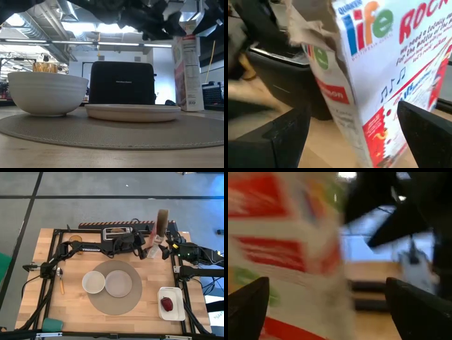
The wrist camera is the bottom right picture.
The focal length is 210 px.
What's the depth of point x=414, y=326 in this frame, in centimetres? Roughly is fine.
~9 cm
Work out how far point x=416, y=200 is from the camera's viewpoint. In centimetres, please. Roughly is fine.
~13 cm
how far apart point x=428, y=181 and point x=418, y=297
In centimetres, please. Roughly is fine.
~7 cm
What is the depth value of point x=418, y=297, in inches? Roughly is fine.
~3 in
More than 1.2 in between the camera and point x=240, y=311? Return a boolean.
True
